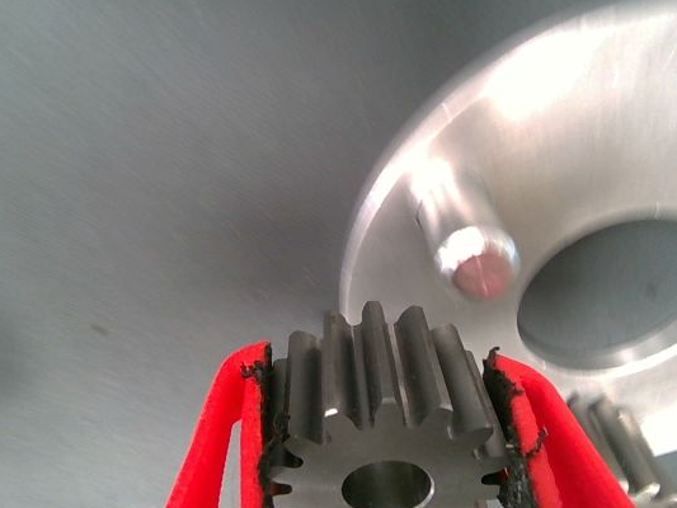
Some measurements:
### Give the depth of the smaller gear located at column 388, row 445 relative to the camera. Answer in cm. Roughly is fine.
Roughly 8 cm.

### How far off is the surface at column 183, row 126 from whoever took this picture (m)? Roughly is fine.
Roughly 0.10 m.

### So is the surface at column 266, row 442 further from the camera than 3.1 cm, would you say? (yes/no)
Yes.

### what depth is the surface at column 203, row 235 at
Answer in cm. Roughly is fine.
Roughly 12 cm.

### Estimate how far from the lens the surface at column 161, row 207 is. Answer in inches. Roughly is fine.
Roughly 5 in.

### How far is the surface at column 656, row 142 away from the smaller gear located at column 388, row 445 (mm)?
Roughly 82 mm.

